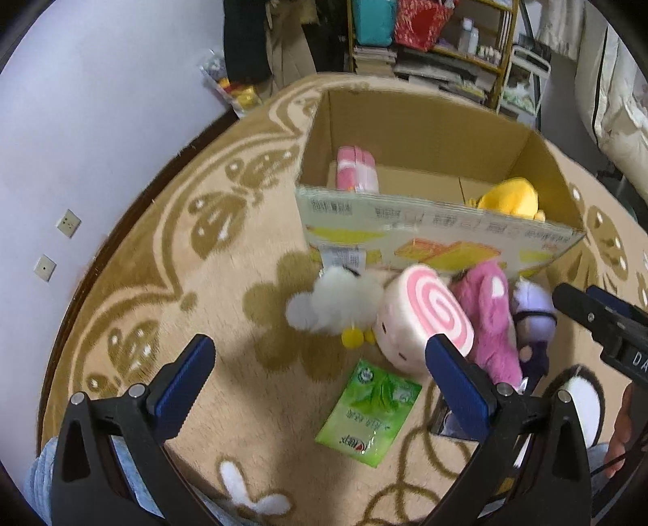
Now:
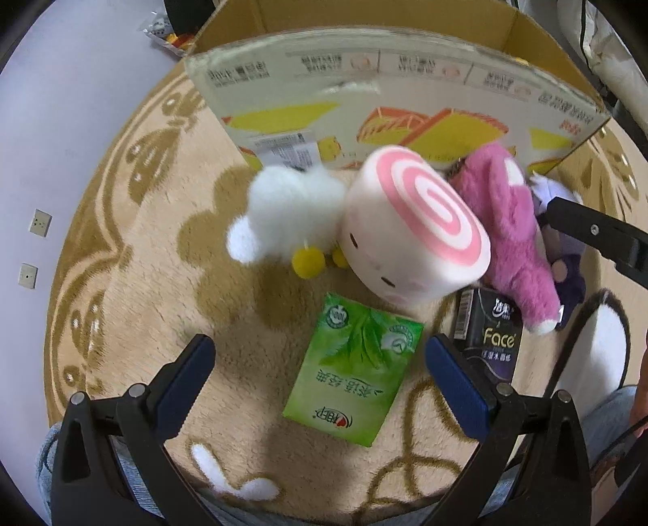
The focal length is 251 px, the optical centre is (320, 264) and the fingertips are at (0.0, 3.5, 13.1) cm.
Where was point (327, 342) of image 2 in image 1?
[357, 392]
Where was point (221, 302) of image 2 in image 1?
[276, 356]
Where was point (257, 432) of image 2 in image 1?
[286, 455]
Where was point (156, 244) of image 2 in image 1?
[222, 299]
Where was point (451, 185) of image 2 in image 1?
[453, 293]
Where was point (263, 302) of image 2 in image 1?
[309, 360]
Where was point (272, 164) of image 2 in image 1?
[335, 266]
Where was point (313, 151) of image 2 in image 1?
[361, 257]
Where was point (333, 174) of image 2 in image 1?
[374, 276]
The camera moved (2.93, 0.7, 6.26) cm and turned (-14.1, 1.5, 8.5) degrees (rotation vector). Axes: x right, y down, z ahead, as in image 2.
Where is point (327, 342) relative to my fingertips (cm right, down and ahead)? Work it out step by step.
Same point in image 1: (357, 392)
Lens distortion: too large to triangulate
Depth ≈ 11.9 cm
Right of the camera ≈ 0.3 cm
Down from the camera ≈ 3.9 cm
Offset = (right, down, depth) - fingertips = (0.3, 3.9, 11.9) - (0.0, 3.5, 13.1) = (0.3, 0.4, -1.2) cm
Would closing now pinch that exact spot? yes
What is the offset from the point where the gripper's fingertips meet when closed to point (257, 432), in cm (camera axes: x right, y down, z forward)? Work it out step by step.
Same point in image 1: (286, 455)
Lens distortion: too large to triangulate
Depth ≈ 13.6 cm
Right of the camera ≈ -4.2 cm
Down from the camera ≈ 11.3 cm
Offset = (right, down, depth) - fingertips = (-4.2, 11.3, 13.6) - (0.0, 3.5, 13.1) = (-4.2, 7.8, 0.5) cm
Would closing now pinch that exact spot? no
